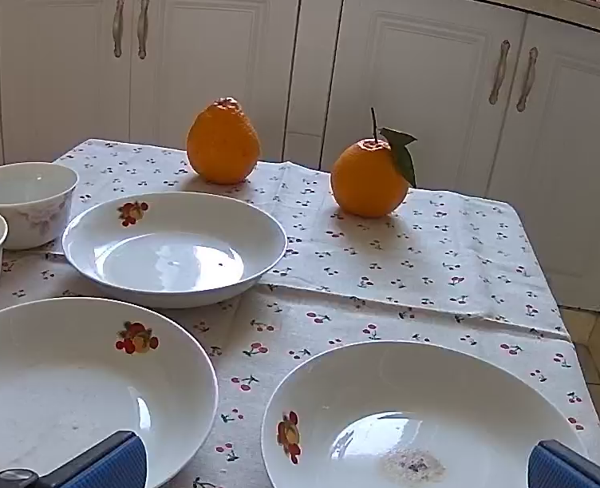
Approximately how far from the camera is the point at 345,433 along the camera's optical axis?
332 mm

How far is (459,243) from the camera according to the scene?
59.6 cm

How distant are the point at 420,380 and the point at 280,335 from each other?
11.1 cm

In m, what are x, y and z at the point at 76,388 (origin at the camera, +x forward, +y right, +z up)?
(0.339, -0.138, -0.085)

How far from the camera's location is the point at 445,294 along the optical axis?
503 mm

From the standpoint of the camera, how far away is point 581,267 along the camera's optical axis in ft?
4.386

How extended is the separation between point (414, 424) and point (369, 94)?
3.304ft

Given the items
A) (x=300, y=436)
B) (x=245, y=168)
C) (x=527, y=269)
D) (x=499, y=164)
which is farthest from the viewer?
(x=499, y=164)

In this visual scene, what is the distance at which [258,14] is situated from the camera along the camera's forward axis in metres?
1.204

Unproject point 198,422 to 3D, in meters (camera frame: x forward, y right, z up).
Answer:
(0.300, -0.054, -0.093)

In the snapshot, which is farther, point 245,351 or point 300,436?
point 245,351

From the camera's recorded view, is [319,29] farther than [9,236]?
Yes

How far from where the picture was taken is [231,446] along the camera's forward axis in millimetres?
318

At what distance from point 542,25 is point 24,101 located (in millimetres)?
1213

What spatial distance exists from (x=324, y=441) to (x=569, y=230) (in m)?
1.162

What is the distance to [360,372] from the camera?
355 mm

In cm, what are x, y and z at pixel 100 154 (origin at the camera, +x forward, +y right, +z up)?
(71.3, -25.1, 11.5)

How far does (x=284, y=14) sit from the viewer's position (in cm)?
119.5

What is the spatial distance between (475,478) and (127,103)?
123.0 centimetres

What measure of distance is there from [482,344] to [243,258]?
209 millimetres

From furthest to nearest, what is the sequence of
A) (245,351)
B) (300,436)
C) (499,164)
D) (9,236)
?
1. (499,164)
2. (9,236)
3. (245,351)
4. (300,436)

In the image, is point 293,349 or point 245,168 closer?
point 293,349

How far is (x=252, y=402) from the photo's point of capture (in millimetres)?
352
